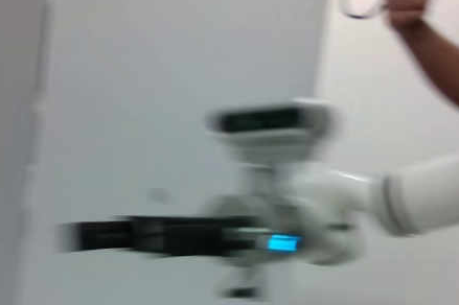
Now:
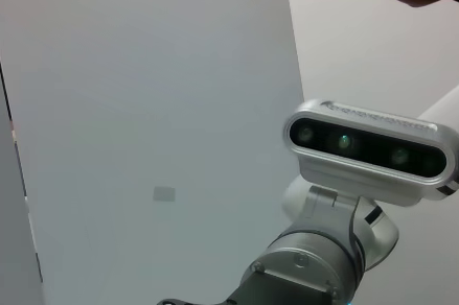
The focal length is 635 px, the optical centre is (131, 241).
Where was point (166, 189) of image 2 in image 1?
[164, 189]
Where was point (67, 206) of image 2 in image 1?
[71, 176]
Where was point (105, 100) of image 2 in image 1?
[135, 92]
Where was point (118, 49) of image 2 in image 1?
[162, 51]
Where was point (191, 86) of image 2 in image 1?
[216, 104]
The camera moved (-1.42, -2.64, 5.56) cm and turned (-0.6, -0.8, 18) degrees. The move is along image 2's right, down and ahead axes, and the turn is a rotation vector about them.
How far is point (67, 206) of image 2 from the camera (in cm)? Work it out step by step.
In image 1: (71, 176)
Lens distortion: small
With the camera's turn undone = (71, 176) rotated by (0.6, 0.8, -18) degrees = (62, 190)
Disparity in y = 190 - 206 = -16 px
Pixels from centre = 190 - 241 = -51 px
Depth = (focal length * move down - pixels from centre * move ahead) / disparity = (635 * (-2.64) - (-51) * 5.56) / (-16) = (-1676.4 - (-283.56)) / (-16) = -1392.84 / (-16) = 87.1 cm
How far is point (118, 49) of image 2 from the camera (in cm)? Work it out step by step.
In image 1: (162, 51)
Lens distortion: small
With the camera's turn undone = (162, 51) rotated by (0.6, 0.8, -18) degrees = (109, 42)
Disparity in x = 109 - 118 = -9 px, too small to triangulate
Depth: about 85.7 cm
